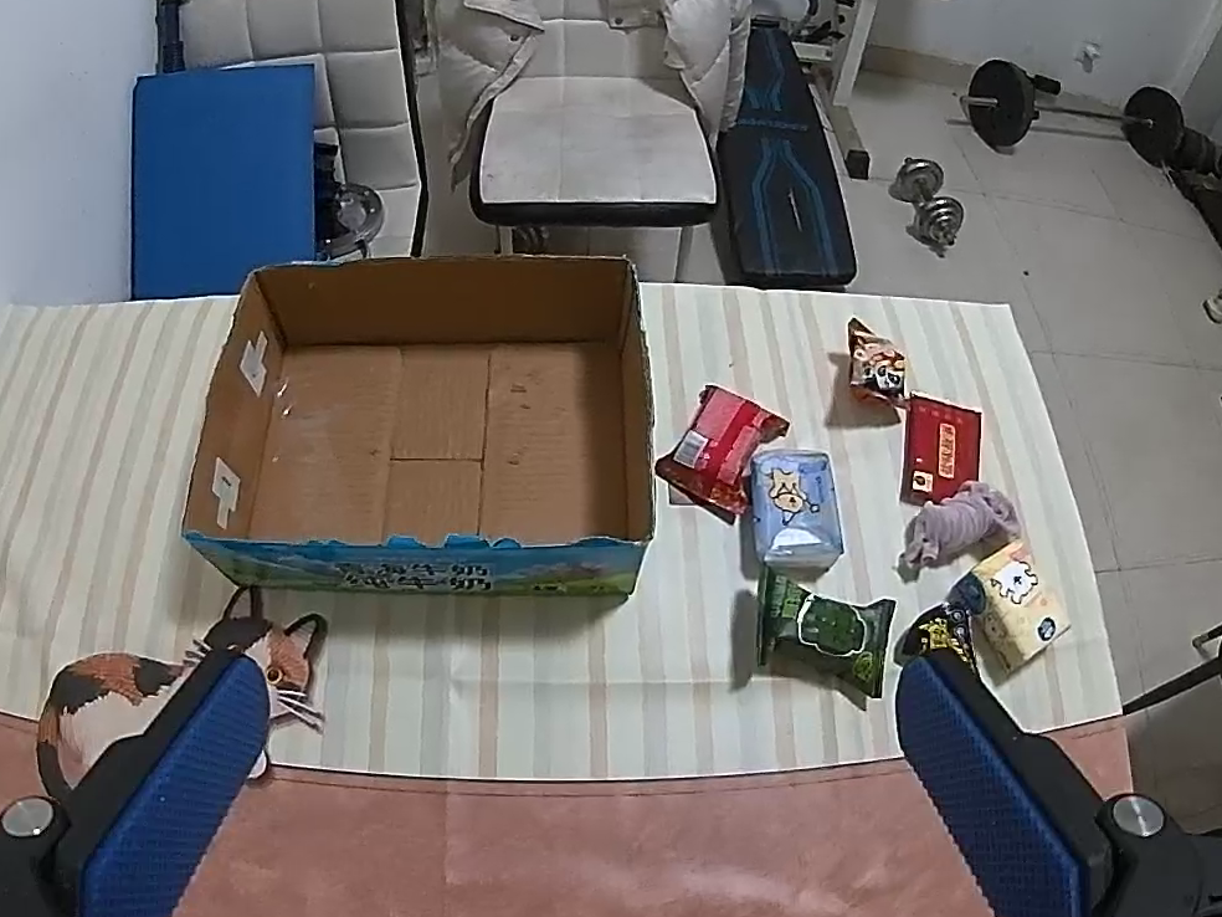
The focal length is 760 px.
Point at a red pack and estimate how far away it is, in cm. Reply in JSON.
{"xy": [719, 446], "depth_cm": 62.4}
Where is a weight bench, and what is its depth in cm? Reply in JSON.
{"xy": [792, 167], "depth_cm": 169.1}
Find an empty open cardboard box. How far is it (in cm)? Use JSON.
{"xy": [440, 430], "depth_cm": 64.4}
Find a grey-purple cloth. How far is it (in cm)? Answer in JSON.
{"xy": [958, 523], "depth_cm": 58.2}
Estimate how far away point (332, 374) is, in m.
0.667
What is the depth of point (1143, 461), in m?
1.491
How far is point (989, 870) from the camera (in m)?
0.080
